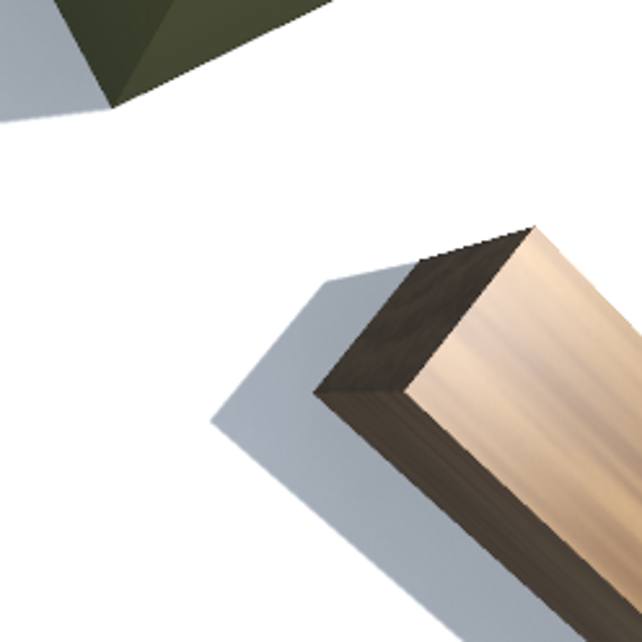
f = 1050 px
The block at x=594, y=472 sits 5.9 in from the camera.
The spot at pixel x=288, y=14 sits 6.7 in from the camera.
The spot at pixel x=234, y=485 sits 6.7 in from the camera.
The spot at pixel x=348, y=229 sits 7.1 in from the camera.
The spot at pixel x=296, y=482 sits 6.8 in from the camera.
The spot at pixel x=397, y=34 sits 7.3 in from the camera.
